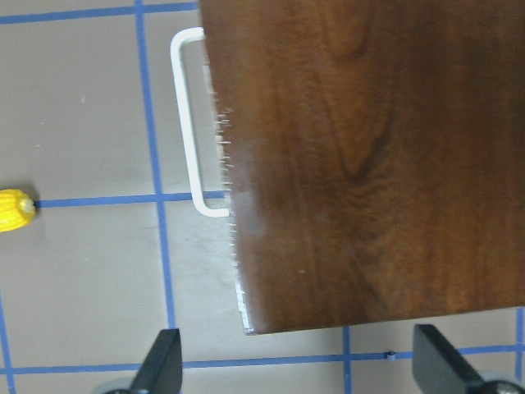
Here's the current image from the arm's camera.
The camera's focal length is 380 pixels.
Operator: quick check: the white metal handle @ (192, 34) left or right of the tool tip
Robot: Left.
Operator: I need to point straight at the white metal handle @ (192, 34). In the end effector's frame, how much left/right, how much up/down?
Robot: It's 7.7 cm to the left and 17.9 cm up in the gripper's frame.
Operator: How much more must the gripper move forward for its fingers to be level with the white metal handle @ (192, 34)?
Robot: 19.2 cm along the approach axis.
